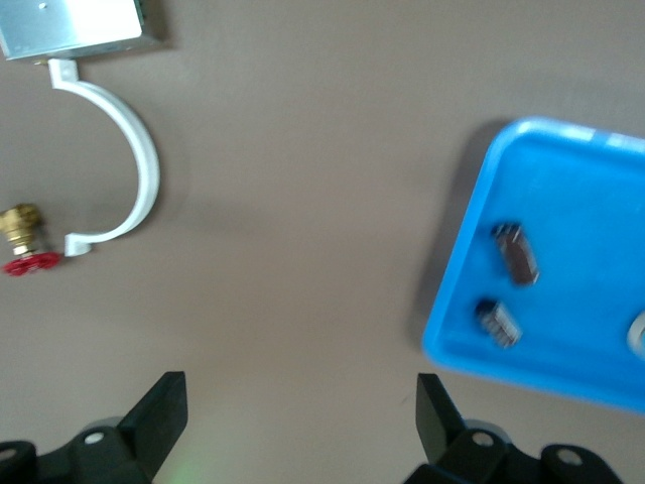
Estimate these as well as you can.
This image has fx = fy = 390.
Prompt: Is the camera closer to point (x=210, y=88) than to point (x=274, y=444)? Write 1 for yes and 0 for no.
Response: 1

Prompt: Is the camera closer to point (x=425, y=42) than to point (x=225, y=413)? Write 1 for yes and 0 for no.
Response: 1

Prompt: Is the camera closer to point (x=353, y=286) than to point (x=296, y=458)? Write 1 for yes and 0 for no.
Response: 1

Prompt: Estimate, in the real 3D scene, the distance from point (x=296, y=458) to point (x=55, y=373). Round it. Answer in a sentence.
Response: A straight line from point (x=296, y=458) to point (x=55, y=373) would be 34 cm long.

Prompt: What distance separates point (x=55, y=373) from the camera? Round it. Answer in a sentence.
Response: Looking through the camera, point (x=55, y=373) is about 51 cm away.

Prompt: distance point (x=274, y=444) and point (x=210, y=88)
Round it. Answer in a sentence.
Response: The actual distance between point (x=274, y=444) and point (x=210, y=88) is close to 44 cm.

